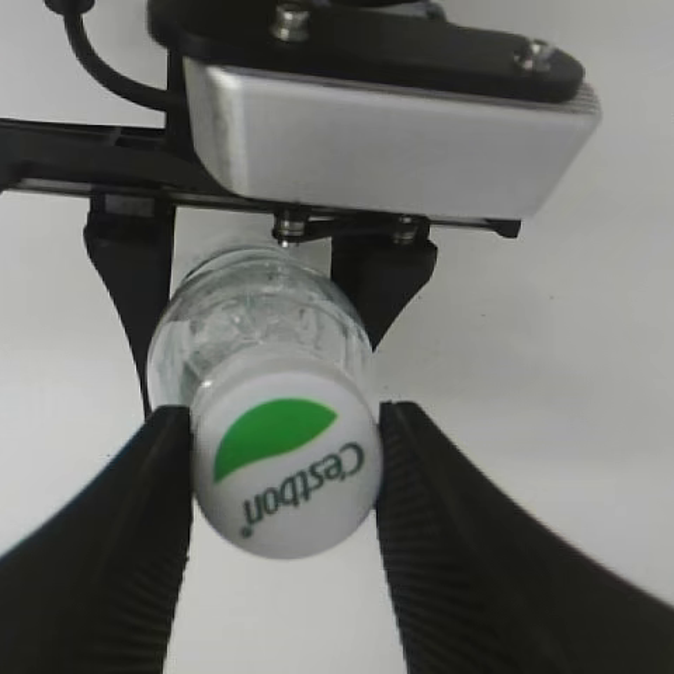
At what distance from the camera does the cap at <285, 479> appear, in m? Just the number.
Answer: 0.109
